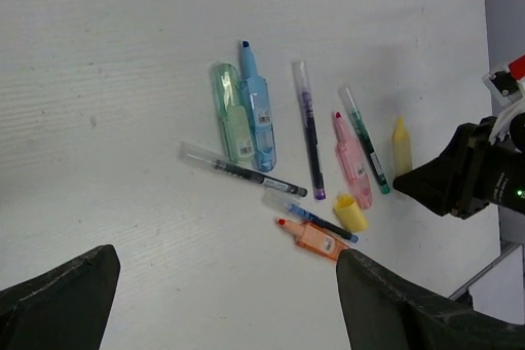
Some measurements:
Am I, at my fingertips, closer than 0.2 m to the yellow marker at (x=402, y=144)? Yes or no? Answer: no
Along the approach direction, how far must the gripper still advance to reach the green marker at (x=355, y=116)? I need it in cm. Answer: 28.3 cm
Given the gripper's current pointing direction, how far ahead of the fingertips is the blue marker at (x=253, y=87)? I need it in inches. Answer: 9.0 in
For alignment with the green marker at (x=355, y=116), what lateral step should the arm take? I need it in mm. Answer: 132 mm right
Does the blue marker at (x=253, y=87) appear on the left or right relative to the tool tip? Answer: right
